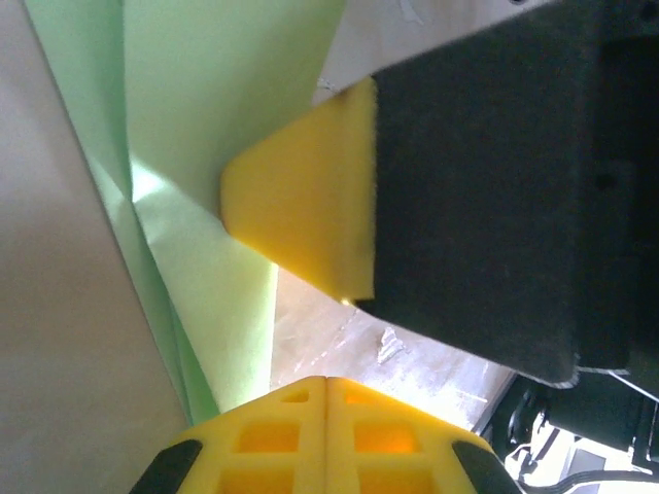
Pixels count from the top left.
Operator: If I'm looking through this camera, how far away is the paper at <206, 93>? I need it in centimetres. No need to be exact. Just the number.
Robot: 8
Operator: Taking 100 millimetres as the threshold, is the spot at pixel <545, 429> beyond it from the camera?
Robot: yes
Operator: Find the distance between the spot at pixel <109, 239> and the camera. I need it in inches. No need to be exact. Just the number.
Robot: 3
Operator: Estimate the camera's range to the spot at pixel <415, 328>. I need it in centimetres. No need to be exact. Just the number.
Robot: 6
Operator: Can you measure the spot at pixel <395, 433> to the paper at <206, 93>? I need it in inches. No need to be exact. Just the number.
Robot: 3
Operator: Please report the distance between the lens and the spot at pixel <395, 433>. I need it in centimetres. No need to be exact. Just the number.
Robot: 7
